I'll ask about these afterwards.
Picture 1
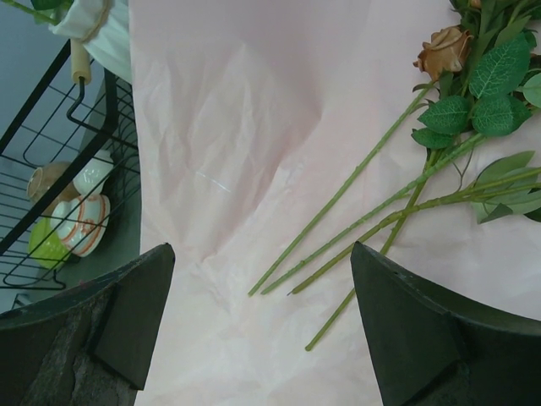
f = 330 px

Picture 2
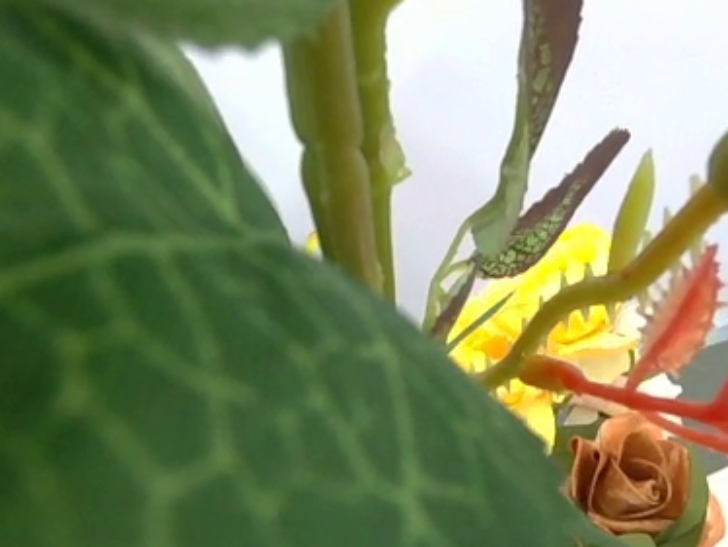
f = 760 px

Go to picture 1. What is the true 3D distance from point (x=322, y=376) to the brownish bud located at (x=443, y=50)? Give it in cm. 30.6 cm
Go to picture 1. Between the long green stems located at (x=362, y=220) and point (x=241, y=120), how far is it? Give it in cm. 17.2 cm
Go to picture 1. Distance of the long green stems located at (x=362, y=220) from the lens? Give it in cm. 32.7 cm
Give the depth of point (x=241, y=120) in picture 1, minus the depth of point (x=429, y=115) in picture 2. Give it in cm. -29.9 cm
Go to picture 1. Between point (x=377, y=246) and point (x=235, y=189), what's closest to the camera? point (x=377, y=246)
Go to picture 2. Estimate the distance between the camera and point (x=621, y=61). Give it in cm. 70.5 cm
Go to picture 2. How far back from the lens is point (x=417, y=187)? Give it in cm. 71.0 cm
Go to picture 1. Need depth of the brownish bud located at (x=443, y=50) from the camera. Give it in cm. 27.1 cm
